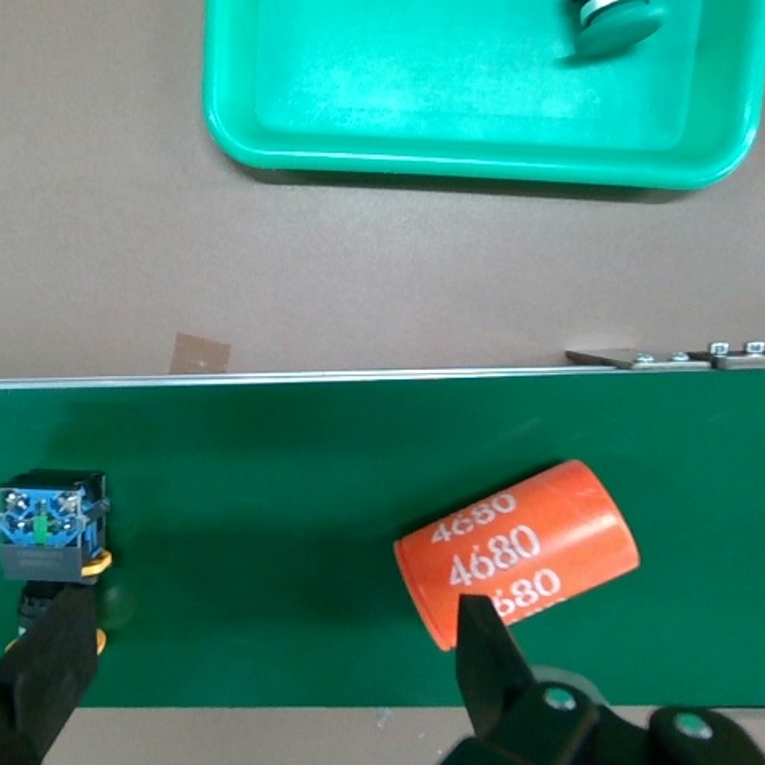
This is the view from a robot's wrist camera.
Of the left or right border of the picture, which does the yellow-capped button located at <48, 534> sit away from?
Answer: right
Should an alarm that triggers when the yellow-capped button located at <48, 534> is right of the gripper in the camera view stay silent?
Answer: yes
